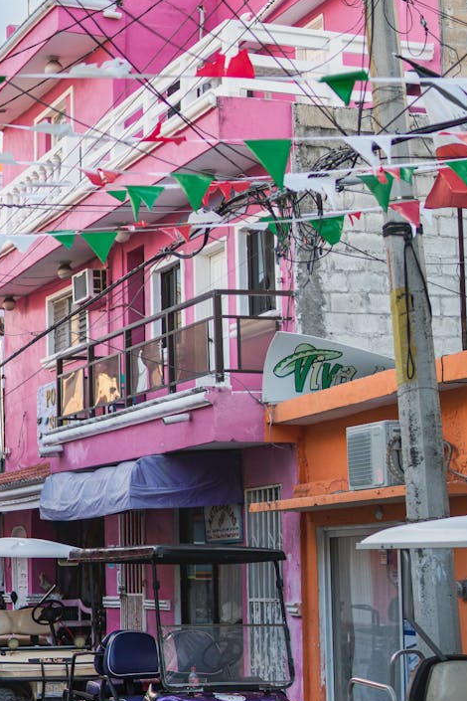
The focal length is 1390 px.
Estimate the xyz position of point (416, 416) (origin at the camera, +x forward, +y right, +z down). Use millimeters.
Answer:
(10060, 1323, 473)

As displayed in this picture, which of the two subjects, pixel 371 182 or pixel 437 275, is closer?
pixel 371 182

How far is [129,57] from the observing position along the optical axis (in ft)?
70.4

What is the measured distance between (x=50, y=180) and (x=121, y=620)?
6.77 meters

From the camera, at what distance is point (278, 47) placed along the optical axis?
1646cm

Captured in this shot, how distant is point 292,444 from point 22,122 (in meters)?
11.0

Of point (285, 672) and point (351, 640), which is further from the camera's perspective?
point (351, 640)

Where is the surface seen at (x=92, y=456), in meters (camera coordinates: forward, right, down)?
(19.42, -1.97, 1.49)

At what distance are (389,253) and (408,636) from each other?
4418 millimetres

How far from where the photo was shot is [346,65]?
1720 cm

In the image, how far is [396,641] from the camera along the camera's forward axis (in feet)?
45.6

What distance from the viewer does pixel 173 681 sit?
11342 millimetres

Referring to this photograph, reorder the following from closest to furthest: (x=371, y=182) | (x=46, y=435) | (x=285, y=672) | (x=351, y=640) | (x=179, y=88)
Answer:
(x=371, y=182) < (x=285, y=672) < (x=351, y=640) < (x=179, y=88) < (x=46, y=435)

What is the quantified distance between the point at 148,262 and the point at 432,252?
4.60 m

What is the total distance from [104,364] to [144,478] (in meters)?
2.66

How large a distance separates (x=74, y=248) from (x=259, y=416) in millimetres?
6380

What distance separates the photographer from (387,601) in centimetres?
1424

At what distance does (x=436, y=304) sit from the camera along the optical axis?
1651 cm

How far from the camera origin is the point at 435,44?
17.6m

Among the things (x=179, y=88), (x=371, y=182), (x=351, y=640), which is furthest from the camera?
(x=179, y=88)

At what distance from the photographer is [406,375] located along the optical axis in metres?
10.2

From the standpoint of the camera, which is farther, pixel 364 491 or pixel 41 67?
pixel 41 67

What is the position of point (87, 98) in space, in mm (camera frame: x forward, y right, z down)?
(22396, -2359, -4076)
